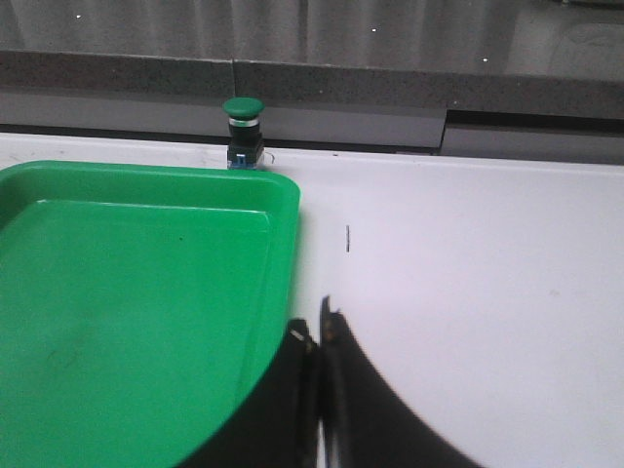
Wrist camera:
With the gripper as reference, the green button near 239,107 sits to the left.
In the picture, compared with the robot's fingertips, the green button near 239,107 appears higher.
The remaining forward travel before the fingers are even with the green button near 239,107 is 34.7 cm.
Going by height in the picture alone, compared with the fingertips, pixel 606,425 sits lower.
